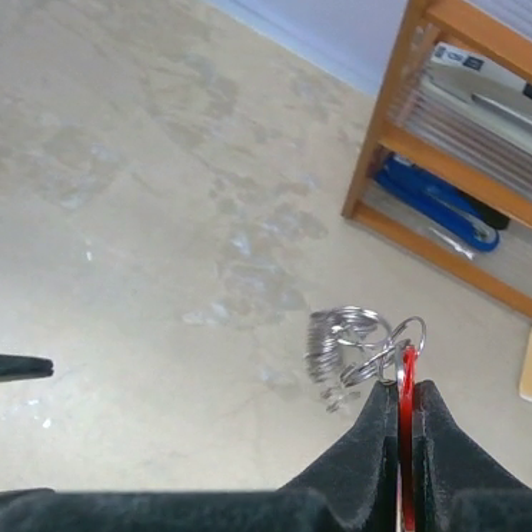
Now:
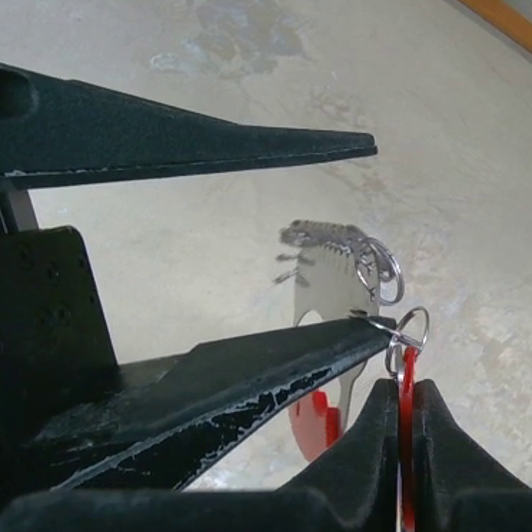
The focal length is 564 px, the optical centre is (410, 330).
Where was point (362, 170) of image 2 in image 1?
[351, 401]
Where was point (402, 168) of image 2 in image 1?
hidden
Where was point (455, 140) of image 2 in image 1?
[436, 374]
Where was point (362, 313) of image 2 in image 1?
moved
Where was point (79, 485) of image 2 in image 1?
moved
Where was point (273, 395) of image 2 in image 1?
moved
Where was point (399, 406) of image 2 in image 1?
on the gripper
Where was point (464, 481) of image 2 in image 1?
on the gripper
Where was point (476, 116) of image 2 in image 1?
[455, 354]
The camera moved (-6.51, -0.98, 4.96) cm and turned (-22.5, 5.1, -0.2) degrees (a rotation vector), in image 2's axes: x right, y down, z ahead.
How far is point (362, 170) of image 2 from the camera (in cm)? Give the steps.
In image 1: (351, 401)
Lens distortion: small
Corrected for the turn = (351, 401) rotated by (22.5, -5.1, 0.2) degrees = (297, 174)
Disparity in x = 297 - 362 = -65 px
Pixels from centre = 297 - 410 = -113 px
Depth = (focal length × move right - pixels from centre × move ahead) / disparity = (564 × (-6.51) - (-113) × 4.96) / (-65) = (-3671.64 - (-560.48)) / (-65) = -3111.16 / (-65) = 47.9 cm
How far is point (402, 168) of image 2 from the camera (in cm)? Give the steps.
In image 1: hidden, so can't triangulate
Depth by eye ≈ 49.2 cm
